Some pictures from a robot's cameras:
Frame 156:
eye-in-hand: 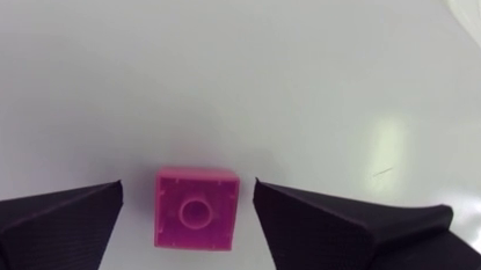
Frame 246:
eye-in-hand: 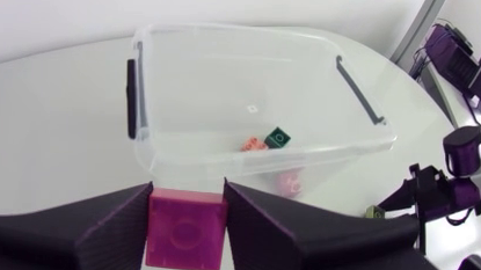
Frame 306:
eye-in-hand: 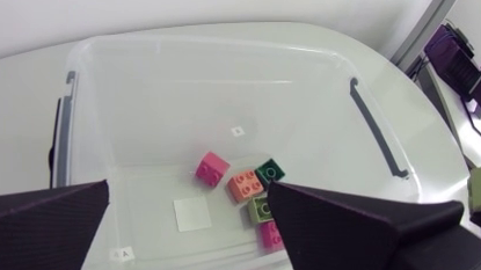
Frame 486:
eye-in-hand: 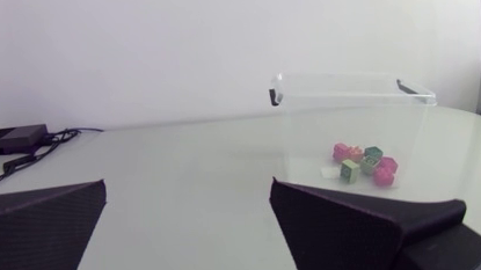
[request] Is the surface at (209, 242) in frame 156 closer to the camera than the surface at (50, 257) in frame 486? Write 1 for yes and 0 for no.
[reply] 0
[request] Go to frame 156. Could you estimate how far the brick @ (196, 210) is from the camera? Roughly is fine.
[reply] 0.10 metres
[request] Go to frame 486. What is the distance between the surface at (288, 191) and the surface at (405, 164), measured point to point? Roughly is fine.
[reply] 0.42 metres
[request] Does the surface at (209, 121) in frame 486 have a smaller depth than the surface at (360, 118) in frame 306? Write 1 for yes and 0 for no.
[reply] 0
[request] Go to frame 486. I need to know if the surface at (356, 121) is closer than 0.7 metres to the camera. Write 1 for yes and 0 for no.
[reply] 1
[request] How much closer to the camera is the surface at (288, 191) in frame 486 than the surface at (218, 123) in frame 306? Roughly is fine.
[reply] 0.19 metres
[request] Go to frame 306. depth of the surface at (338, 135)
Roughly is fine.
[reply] 0.30 metres
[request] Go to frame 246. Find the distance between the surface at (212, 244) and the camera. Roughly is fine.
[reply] 0.10 metres
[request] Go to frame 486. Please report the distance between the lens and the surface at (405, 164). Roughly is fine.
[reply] 0.41 metres
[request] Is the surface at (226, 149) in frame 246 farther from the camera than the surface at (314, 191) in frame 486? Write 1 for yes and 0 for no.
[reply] 1
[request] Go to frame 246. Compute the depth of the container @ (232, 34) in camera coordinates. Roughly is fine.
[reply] 0.31 metres
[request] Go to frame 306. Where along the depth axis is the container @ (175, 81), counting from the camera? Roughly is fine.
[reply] 0.22 metres
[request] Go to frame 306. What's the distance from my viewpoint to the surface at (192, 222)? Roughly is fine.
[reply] 0.29 metres
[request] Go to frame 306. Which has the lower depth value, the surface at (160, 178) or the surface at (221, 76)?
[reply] The surface at (221, 76)
